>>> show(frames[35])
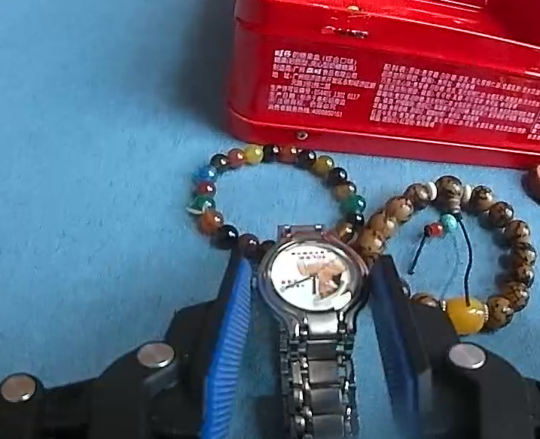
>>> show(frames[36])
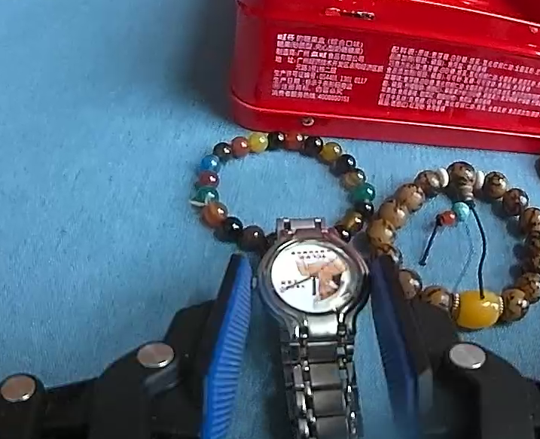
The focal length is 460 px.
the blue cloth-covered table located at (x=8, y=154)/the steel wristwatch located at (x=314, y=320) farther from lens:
The blue cloth-covered table.
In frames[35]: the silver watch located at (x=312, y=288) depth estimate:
12.1 cm.
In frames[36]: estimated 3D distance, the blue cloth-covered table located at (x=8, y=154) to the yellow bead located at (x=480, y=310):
18.9 cm.
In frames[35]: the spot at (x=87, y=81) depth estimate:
22.1 cm.
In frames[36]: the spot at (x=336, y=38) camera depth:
15.8 cm.
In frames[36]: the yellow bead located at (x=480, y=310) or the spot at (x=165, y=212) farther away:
The spot at (x=165, y=212).
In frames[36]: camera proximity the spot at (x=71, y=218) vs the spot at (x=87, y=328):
The spot at (x=87, y=328).
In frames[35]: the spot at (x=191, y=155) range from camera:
19.2 cm.
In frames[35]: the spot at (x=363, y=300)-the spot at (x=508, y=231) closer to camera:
The spot at (x=363, y=300).
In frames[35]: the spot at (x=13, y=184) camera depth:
16.9 cm.
